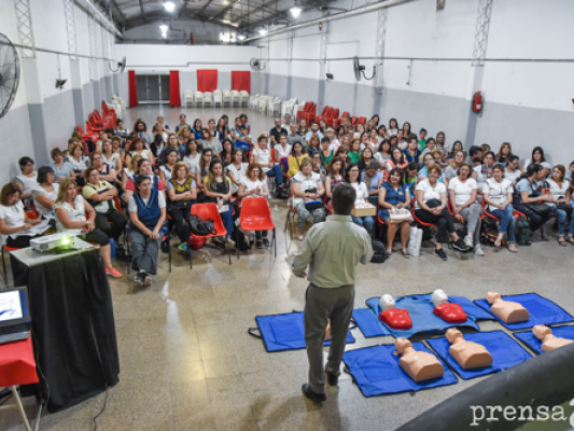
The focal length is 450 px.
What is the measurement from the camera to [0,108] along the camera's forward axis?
349cm

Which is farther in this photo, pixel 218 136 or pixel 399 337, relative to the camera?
pixel 218 136

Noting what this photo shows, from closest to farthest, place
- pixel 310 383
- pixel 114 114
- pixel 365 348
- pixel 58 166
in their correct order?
1. pixel 310 383
2. pixel 365 348
3. pixel 58 166
4. pixel 114 114

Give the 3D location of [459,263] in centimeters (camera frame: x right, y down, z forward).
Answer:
(231, 64, 598)

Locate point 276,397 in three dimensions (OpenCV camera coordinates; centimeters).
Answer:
(-8, 136, 334)

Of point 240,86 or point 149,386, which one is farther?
point 240,86

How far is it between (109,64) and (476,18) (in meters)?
16.8

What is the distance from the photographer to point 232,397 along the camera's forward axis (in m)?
3.34

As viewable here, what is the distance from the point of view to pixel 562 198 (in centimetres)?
699

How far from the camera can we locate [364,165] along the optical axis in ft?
23.8

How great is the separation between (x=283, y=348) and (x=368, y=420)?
102 cm

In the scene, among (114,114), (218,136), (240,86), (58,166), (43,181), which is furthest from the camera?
(240,86)

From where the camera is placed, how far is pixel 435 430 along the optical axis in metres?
1.06

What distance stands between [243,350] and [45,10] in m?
8.53

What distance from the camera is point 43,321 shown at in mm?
2951

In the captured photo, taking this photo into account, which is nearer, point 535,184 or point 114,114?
point 535,184

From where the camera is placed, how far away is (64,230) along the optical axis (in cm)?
492

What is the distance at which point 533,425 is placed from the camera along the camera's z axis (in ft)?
4.19

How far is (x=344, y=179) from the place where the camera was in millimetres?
6542

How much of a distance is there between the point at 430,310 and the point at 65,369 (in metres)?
3.40

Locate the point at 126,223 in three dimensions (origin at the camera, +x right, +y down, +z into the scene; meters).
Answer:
(-2.08, 0.10, 5.79)

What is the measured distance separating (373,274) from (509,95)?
5.65 meters

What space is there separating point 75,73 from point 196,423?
11246 millimetres
